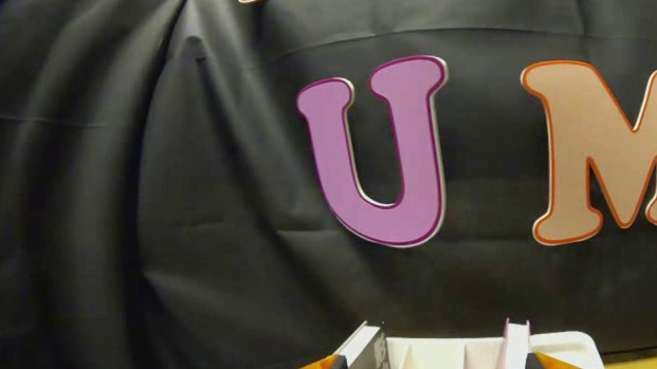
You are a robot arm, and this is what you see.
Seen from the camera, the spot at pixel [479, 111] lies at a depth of 19 in.
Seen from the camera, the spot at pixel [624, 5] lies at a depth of 14 in.
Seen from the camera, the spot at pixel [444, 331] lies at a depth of 21 in.
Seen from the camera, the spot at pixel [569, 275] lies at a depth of 16 in.
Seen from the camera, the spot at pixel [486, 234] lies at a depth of 19 in.
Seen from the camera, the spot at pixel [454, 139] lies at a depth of 19 in.
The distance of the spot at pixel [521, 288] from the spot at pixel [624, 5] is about 25 in.
